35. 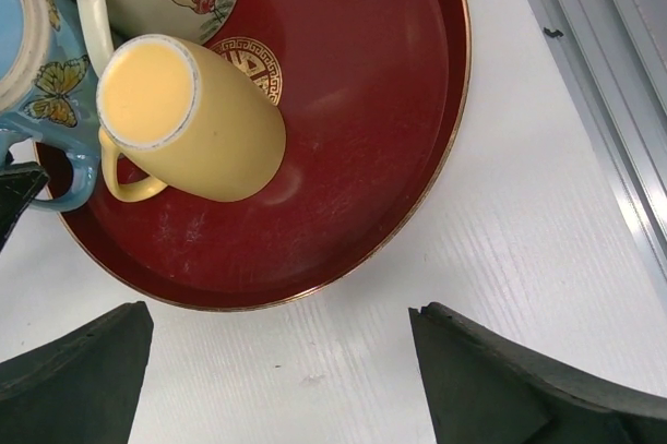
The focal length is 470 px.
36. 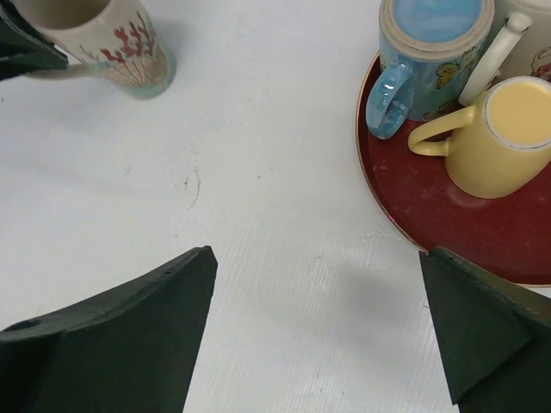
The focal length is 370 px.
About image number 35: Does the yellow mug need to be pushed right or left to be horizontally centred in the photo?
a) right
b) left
a
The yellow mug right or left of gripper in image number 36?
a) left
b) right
b
